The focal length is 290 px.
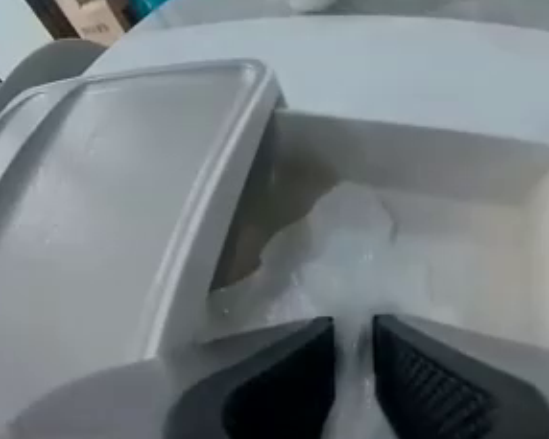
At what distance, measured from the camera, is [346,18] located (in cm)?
23.2

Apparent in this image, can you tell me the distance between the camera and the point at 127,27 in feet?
5.57

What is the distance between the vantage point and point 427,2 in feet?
0.71

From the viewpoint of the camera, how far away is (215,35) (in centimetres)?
28.0

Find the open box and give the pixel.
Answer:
(413, 150)

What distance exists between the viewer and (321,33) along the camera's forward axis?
9.00 inches

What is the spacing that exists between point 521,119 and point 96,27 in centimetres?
255.1

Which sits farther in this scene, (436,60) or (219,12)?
(219,12)

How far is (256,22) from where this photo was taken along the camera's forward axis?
10.69 inches

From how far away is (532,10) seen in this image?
0.17m

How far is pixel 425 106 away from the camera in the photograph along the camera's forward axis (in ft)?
0.53

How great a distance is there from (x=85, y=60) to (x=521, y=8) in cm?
283.9

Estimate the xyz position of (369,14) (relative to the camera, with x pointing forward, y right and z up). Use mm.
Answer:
(228, 85, 201)

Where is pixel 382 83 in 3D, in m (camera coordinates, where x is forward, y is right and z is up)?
(0.180, 0.075, 0.097)

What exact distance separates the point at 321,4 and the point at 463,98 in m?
0.19

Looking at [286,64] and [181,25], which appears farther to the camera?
[181,25]

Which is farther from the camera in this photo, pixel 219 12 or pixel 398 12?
pixel 219 12

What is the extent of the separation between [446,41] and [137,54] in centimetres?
34.6
